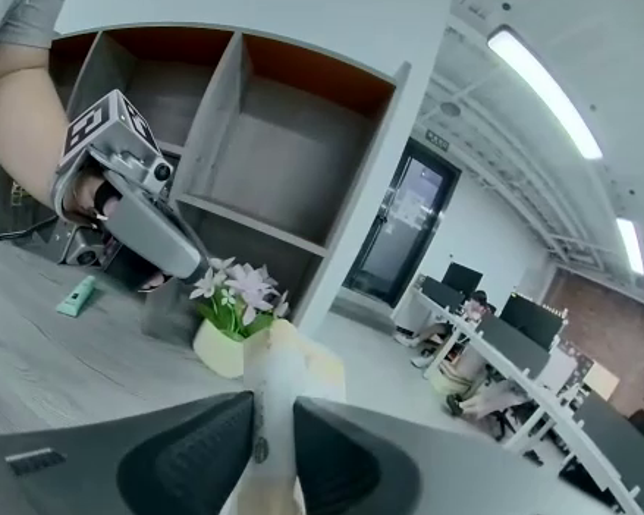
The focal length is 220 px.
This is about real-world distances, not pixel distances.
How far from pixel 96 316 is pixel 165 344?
16.2 centimetres

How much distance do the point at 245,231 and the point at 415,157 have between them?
10.996 feet

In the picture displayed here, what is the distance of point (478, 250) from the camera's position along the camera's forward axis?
10.867 ft

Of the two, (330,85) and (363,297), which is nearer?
(330,85)

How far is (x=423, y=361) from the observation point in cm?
240.5

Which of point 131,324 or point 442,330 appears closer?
point 131,324

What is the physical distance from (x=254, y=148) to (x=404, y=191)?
3072 millimetres

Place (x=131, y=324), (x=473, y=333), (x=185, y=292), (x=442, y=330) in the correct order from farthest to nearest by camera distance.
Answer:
(x=442, y=330) → (x=473, y=333) → (x=185, y=292) → (x=131, y=324)

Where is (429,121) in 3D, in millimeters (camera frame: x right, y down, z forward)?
(1414, -1745, 2593)

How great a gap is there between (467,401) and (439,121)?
3089 millimetres

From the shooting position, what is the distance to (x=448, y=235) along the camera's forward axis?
10.529ft

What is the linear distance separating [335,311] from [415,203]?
191.3 centimetres

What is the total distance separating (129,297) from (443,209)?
144.02 inches

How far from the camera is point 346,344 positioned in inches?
86.22

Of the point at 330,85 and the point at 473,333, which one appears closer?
the point at 330,85

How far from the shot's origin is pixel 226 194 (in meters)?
0.432

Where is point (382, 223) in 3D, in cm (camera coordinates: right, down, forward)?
(84.5, -47.4, 313.2)

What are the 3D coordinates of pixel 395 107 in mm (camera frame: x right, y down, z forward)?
(116, -225, 306)

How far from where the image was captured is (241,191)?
43.3 cm

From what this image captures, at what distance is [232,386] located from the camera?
1.088ft

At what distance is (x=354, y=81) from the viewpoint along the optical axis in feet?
1.060

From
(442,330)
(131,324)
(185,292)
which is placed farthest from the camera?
(442,330)

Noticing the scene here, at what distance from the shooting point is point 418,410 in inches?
63.50
